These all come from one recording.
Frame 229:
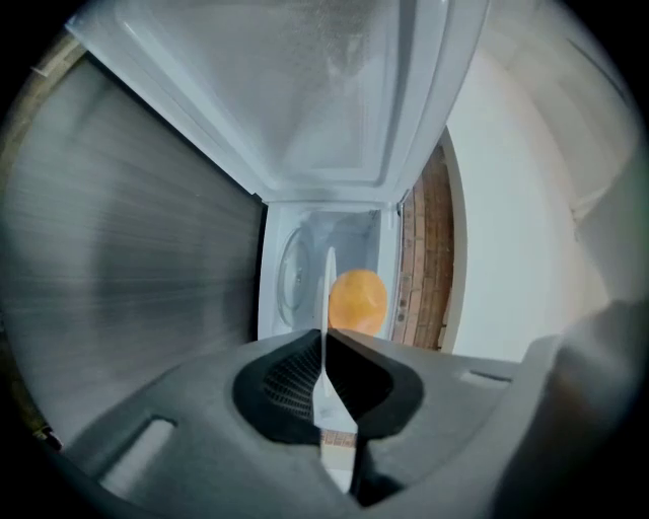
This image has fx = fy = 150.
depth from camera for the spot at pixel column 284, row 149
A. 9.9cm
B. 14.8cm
B
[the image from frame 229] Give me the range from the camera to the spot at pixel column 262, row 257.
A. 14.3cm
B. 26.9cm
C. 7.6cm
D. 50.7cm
B
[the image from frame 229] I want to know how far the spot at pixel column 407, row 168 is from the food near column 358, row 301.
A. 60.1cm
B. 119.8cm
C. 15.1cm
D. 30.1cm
C
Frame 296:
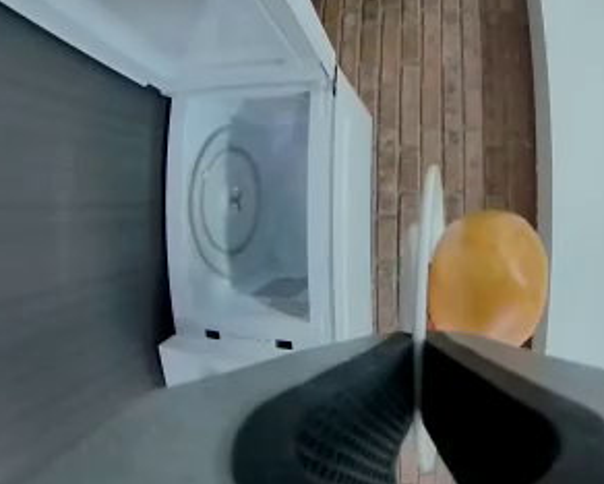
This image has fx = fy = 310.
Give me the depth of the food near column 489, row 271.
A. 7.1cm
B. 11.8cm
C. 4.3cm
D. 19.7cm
B
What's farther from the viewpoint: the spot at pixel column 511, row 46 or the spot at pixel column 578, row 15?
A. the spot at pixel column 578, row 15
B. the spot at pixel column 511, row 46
B
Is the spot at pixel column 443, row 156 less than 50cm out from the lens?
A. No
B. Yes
A
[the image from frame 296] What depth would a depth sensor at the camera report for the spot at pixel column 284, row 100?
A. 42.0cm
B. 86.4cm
A
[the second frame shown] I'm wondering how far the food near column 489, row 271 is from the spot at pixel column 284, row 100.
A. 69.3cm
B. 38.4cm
B
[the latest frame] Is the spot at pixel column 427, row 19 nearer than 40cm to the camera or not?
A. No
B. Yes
A
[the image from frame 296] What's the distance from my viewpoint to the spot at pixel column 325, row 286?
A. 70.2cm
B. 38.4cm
B
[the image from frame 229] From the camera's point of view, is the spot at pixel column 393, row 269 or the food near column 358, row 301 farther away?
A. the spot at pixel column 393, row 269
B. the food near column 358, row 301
A
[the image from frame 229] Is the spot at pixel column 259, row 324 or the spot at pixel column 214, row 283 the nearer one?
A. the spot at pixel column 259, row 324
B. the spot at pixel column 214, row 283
B
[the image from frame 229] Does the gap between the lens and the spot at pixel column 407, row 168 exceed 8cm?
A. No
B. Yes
B
